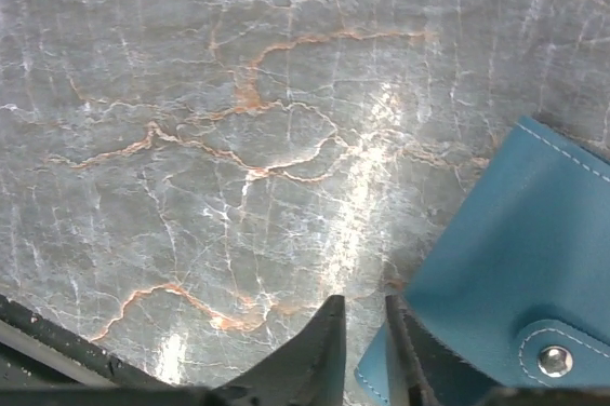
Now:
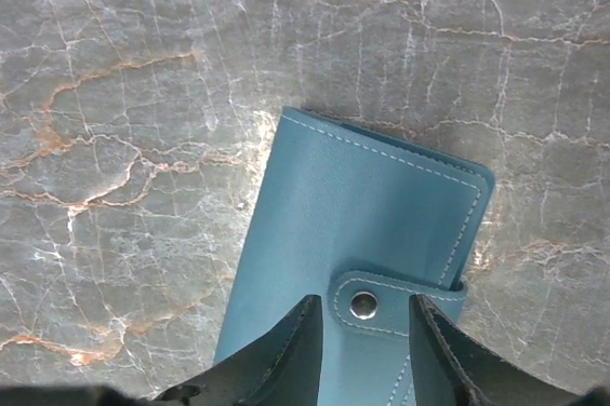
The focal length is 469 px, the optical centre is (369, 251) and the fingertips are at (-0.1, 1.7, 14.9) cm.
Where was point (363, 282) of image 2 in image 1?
[561, 336]
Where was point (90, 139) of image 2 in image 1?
[288, 106]
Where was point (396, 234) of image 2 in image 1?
out of view
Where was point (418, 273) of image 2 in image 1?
out of view
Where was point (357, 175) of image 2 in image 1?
[591, 213]
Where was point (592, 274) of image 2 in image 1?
out of view
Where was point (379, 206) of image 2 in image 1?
[607, 255]
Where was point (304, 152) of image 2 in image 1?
[536, 173]
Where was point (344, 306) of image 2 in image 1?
[531, 355]
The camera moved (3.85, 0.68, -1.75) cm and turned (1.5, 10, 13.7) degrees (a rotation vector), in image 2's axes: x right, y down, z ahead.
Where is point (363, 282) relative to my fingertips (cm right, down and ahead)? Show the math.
Same point in image 1: (561, 336)
Lens distortion: small
With the camera's turn undone = (561, 336) rotated by (-1.5, -10, -13.7) degrees = (487, 307)
Disparity in x = 487 - 363 = 124 px
Pixels from centre = 487 - 369 = 118 px
Depth = (focal length × move right - pixels from centre × move ahead) / disparity = (469 × 3.85 - 118 × (-1.75)) / 124 = (1805.65 - (-206.5)) / 124 = 2012.15 / 124 = 16.2 cm
Right of the camera = (x - centre x) × depth / focal length = (363 - 369) × 16.2 / 469 = -0.2 cm
Down from the camera = (y - centre y) × depth / focal length = (282 - 251) × 16.2 / 469 = 1.1 cm
Offset = (right, down, depth) - fingertips = (-0.2, 1.1, 16.2) - (-0.1, 1.7, 14.9) = (-0.1, -0.6, 1.3) cm
Between the fingers? maybe
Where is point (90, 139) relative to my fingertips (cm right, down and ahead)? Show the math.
Same point in image 1: (288, 106)
Lens distortion: small
With the camera's turn undone = (288, 106) rotated by (-1.5, -10, -13.7) degrees = (169, 146)
Disparity in x = 169 - 90 = 79 px
Pixels from centre = 169 - 369 = -200 px
Depth = (focal length × move right - pixels from centre × move ahead) / disparity = (469 × 3.85 - (-200) × (-1.75)) / 79 = (1805.65 - 350) / 79 = 1455.65 / 79 = 18.4 cm
Right of the camera ≈ -11.1 cm
Down from the camera ≈ -4.5 cm
Offset = (right, down, depth) - fingertips = (-11.1, -4.5, 18.4) - (-0.1, 1.7, 14.9) = (-11.0, -6.2, 3.5) cm
Between the fingers? no
